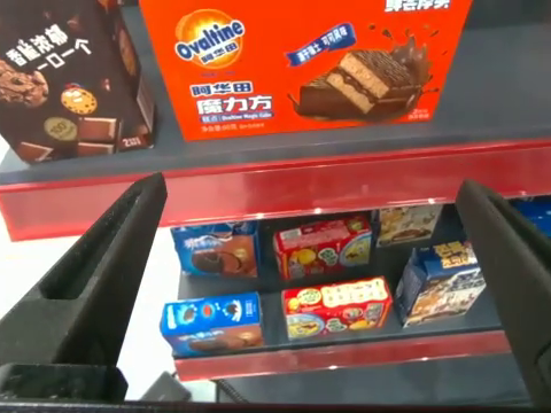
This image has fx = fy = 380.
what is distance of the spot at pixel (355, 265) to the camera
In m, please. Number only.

0.614

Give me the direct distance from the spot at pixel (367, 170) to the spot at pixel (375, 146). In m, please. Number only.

0.017

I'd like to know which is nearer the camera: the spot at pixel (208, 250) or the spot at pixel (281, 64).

spot at pixel (281, 64)

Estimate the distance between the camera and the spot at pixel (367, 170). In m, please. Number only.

0.255

